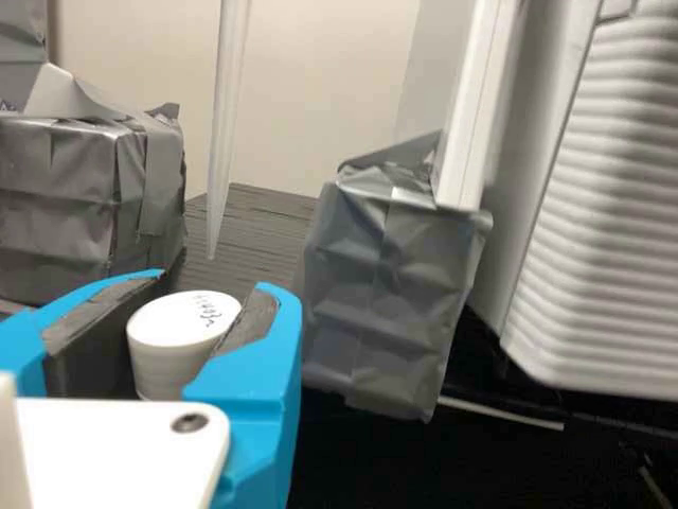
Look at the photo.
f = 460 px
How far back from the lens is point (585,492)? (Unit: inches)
17.3 in
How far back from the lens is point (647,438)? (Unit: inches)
11.2 in
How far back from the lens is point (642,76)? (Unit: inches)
7.4 in
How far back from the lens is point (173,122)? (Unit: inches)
15.7 in
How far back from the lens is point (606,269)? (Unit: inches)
8.1 in
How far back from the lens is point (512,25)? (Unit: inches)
8.3 in
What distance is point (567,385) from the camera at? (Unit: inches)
8.8 in
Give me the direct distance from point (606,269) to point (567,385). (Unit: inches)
2.3 in
